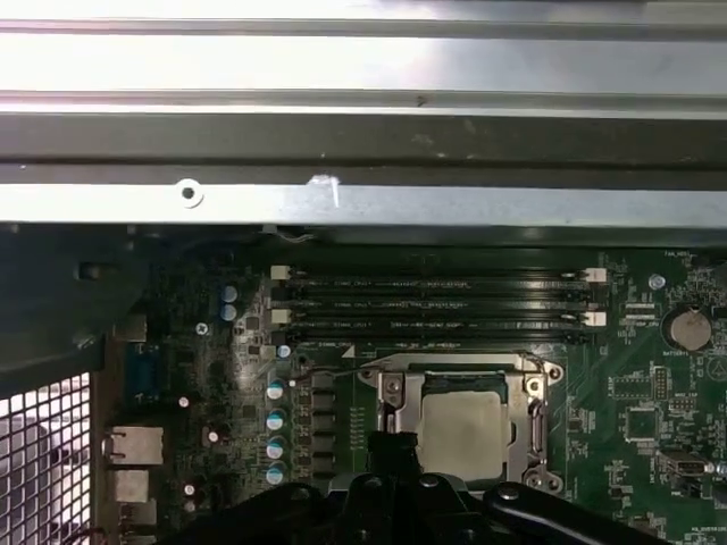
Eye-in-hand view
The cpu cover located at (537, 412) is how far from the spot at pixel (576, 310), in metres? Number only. 0.053
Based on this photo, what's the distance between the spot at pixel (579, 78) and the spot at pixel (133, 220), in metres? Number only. 0.258
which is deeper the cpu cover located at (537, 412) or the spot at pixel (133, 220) cpu cover located at (537, 412)
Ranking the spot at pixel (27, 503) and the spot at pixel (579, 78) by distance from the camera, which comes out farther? spot at pixel (579, 78)
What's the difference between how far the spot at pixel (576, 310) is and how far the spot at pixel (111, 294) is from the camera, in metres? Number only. 0.059
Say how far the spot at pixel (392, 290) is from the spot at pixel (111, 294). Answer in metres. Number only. 0.122
